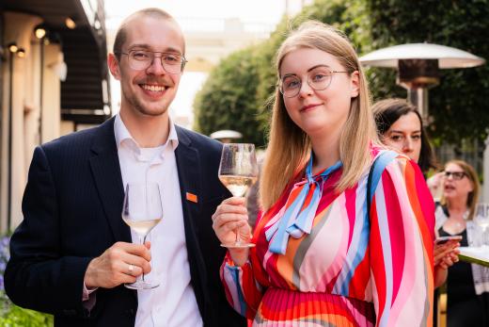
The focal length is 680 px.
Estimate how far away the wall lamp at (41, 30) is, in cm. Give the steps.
Opposite edges: (40, 24), (40, 39)
Actual size ≈ 24.1 cm
Size in the image = 39 − 24 = 15 px
Depth = focal length × actual size ÷ size in the image = 680 × 24.1 ÷ 15 = 1092.5 cm
